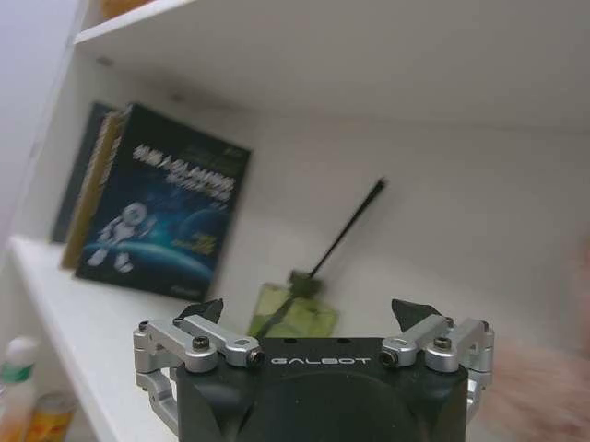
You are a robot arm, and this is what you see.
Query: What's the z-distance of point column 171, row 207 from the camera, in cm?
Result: About 29.9 cm.
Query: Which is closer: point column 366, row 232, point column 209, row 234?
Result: Point column 366, row 232.
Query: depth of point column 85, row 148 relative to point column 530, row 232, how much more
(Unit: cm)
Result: 19.1 cm.
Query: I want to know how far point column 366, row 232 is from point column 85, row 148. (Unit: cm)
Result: Approximately 28.9 cm.
